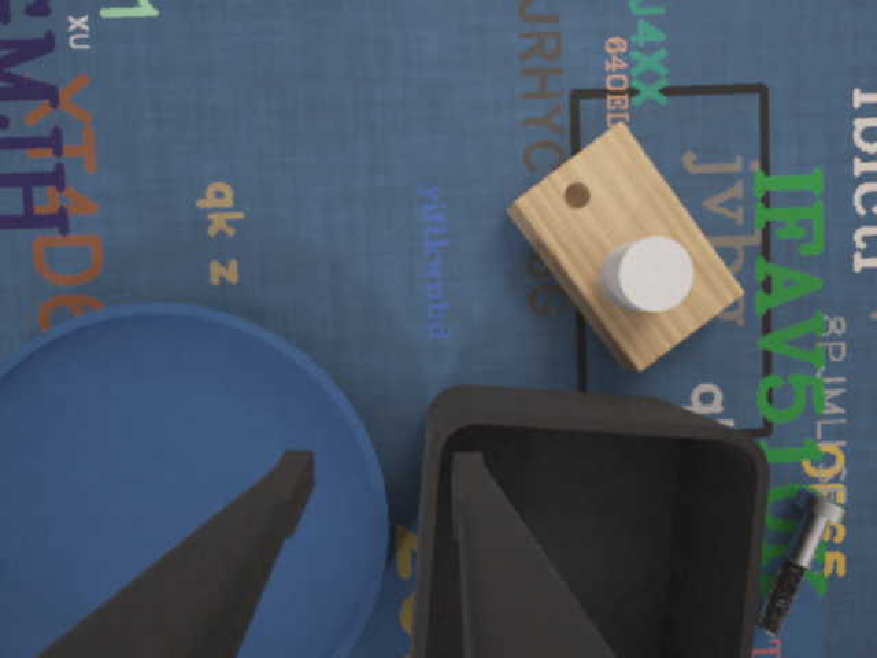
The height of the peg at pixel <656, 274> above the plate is 2 cm.
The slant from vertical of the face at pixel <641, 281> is 90 degrees.
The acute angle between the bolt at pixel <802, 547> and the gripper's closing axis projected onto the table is 69 degrees.
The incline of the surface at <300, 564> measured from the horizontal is 1 degree.
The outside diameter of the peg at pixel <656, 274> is 2 cm.
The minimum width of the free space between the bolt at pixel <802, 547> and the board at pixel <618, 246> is 7 cm.
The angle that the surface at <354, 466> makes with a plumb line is 53 degrees.
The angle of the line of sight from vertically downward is 3 degrees.
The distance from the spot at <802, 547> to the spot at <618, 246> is 12 cm.
